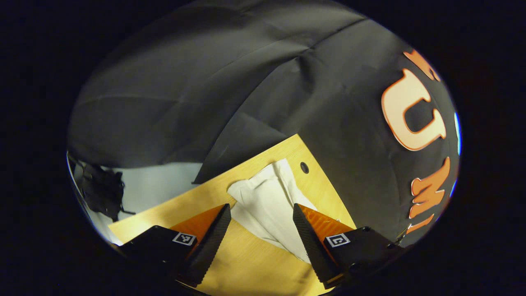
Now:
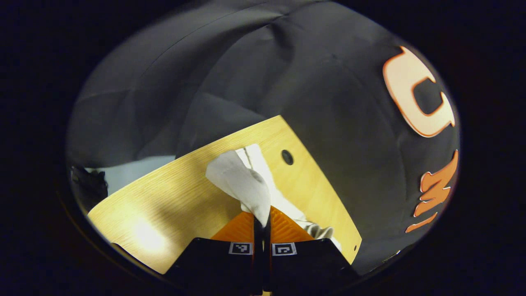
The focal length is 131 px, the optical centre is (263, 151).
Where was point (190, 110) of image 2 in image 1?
[225, 125]
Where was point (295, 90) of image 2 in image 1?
[312, 115]
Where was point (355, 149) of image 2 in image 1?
[355, 161]
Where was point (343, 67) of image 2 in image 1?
[349, 98]
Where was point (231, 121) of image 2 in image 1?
[258, 137]
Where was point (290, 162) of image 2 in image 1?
[306, 171]
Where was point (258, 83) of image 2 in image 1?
[285, 108]
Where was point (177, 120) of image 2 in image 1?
[211, 132]
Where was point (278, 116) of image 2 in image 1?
[296, 134]
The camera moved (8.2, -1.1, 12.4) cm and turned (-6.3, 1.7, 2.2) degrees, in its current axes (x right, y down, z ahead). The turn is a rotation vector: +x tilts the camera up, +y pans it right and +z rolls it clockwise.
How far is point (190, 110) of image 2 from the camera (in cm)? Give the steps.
Match in image 1: (225, 125)
Lens distortion: too large to triangulate
Estimated depth: about 43.5 cm
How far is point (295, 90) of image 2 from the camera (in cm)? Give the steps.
Match in image 1: (312, 115)
Lens distortion: too large to triangulate
Estimated depth: about 38.2 cm
